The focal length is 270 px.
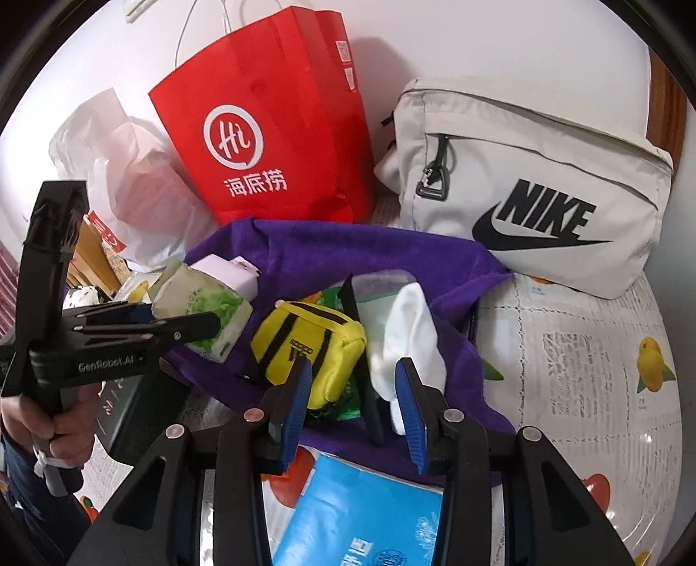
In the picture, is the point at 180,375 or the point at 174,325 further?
the point at 180,375

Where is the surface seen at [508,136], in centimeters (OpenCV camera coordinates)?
(13.4, -13.7, 17.2)

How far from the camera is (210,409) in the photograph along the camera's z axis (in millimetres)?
218

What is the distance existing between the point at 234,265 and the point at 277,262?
0.181ft

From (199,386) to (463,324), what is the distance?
23.3 cm

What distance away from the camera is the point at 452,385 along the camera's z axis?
164mm

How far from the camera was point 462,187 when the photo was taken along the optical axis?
0.214 meters

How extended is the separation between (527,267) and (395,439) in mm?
200

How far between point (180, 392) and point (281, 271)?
0.591 ft

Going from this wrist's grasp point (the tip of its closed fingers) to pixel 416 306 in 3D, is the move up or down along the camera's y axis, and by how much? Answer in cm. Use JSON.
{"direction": "up", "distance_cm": 3.1}

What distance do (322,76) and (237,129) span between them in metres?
0.107

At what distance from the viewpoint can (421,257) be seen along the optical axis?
0.259m

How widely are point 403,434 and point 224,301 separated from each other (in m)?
0.162

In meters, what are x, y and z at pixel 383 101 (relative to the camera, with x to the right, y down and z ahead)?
(0.040, -0.260, 0.287)

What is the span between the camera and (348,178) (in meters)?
0.270

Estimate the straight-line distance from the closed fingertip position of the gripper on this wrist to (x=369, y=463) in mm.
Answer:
64

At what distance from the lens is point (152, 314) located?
0.581ft

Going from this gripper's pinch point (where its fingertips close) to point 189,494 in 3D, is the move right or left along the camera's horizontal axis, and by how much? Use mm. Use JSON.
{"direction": "left", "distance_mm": 47}

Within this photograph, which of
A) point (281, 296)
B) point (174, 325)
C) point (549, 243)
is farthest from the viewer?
point (281, 296)

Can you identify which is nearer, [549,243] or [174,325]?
[174,325]

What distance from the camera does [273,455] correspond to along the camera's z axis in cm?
6.6

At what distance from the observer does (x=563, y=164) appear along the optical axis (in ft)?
0.515

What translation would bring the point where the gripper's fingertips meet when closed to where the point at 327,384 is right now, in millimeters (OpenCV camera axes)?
(-18, 20, 35)

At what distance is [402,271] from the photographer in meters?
0.260

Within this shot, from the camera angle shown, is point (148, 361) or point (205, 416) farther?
point (205, 416)

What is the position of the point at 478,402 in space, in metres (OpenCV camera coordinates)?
(0.086, 0.073, 0.160)

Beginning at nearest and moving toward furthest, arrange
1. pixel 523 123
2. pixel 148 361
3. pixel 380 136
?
pixel 148 361 < pixel 523 123 < pixel 380 136
